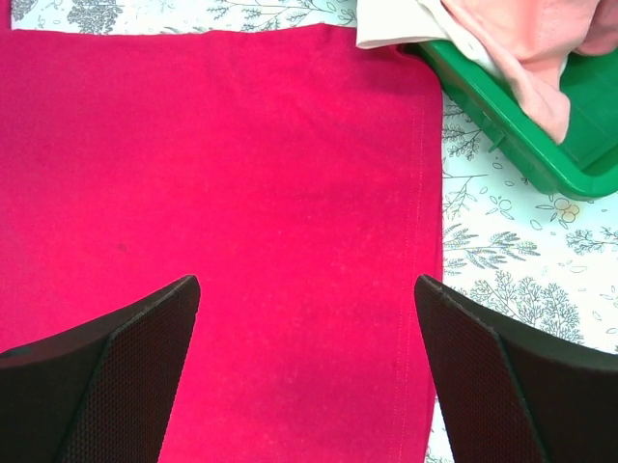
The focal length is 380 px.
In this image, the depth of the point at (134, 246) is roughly 312 millimetres.
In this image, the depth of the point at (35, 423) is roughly 62 millimetres.
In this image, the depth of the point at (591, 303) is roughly 247 millimetres.
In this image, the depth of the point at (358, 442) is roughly 260 millimetres.
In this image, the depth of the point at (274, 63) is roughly 313 millimetres.
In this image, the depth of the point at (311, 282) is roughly 282 millimetres.
